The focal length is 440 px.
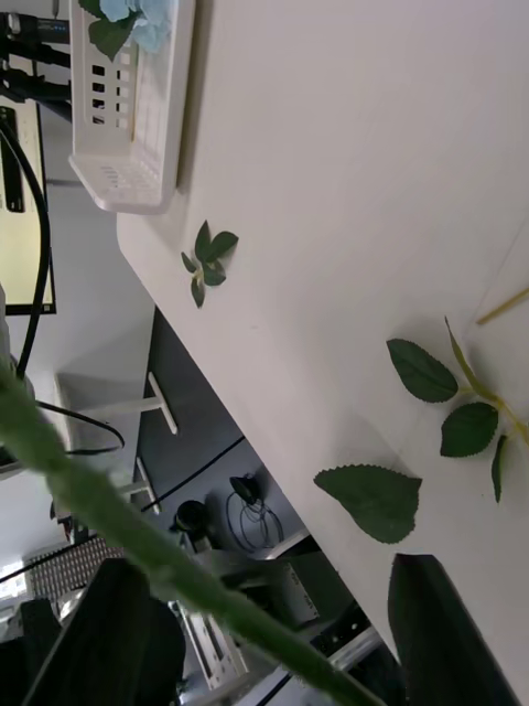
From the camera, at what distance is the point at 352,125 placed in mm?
359

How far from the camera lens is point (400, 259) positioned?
335mm

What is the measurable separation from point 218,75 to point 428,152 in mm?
353

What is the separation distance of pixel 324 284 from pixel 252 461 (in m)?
1.889

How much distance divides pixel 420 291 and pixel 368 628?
1.771ft

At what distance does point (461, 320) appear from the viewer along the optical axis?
0.297 metres

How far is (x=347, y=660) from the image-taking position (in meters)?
0.616

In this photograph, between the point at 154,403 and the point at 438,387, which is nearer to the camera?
the point at 438,387

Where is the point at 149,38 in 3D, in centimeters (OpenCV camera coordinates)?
(-15.5, -44.6, 60.4)

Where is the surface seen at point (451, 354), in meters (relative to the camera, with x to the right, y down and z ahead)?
(0.136, 0.000, 0.307)

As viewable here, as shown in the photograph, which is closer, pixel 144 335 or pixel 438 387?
pixel 438 387

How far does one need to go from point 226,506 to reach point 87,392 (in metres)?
1.449

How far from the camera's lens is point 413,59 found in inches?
11.91

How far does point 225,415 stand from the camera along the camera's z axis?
2.412m

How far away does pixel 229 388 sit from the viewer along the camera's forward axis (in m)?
0.615

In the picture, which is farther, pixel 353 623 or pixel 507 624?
pixel 353 623

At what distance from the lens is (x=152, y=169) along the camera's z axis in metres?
0.739
